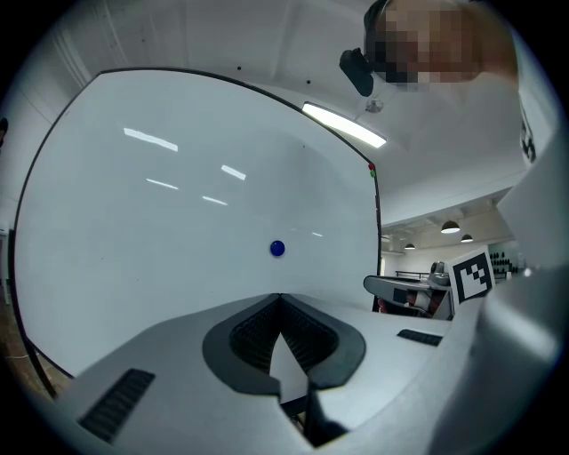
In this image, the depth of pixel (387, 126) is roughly 1421 millimeters.
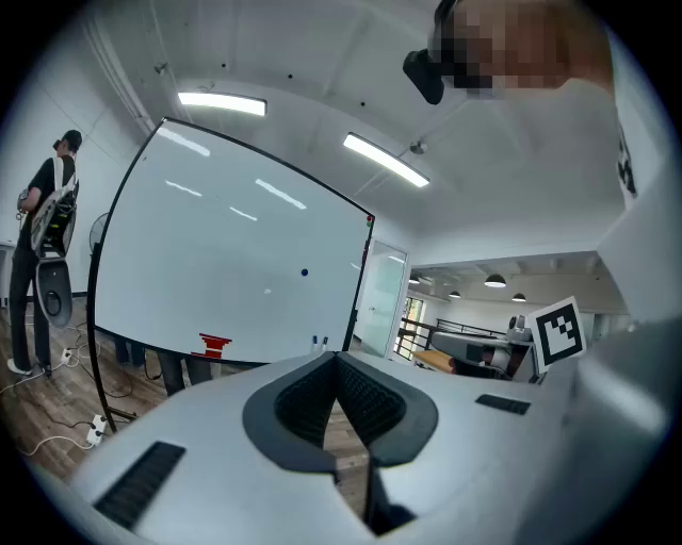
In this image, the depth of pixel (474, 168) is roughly 1925 millimeters.
